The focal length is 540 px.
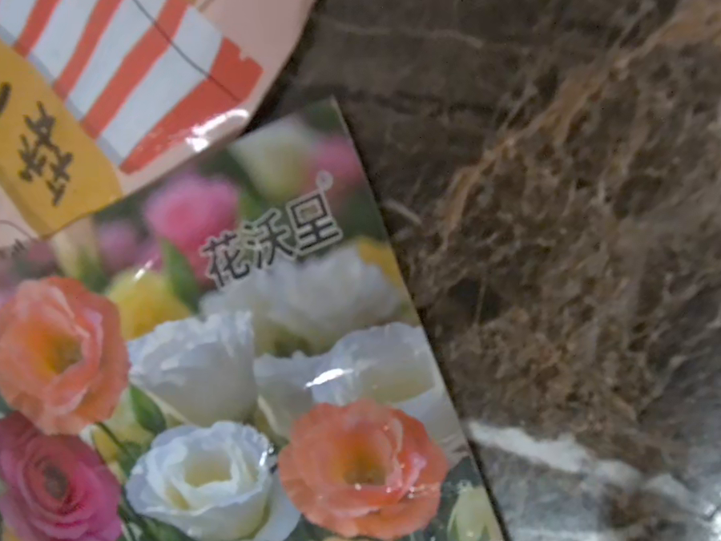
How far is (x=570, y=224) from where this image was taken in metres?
0.085

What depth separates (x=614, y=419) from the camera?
0.287 feet

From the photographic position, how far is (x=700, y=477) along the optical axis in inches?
3.28

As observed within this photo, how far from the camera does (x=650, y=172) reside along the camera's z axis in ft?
0.261

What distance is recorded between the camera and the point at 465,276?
0.307ft

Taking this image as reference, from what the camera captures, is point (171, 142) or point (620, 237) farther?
point (171, 142)

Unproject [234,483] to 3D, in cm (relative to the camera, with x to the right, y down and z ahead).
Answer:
(-2.6, 4.3, 11.8)

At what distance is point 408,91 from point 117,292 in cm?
7.0

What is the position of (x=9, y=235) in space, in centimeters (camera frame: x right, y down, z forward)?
(-7.0, -0.6, 12.6)

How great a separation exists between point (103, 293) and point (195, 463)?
0.038 m

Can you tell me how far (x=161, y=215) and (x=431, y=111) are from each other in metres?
0.055

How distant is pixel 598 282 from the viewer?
0.085 metres

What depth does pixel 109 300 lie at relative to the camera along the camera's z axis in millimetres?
120

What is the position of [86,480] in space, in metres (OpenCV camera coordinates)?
(-0.060, 0.045, 0.130)

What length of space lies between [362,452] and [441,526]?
0.021 m

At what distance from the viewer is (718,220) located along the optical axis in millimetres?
77

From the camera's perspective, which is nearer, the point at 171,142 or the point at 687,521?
the point at 687,521

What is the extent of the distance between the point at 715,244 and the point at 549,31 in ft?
0.133

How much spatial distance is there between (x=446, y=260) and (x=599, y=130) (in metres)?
0.032

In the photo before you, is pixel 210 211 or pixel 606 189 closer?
pixel 606 189

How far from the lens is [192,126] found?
0.106m
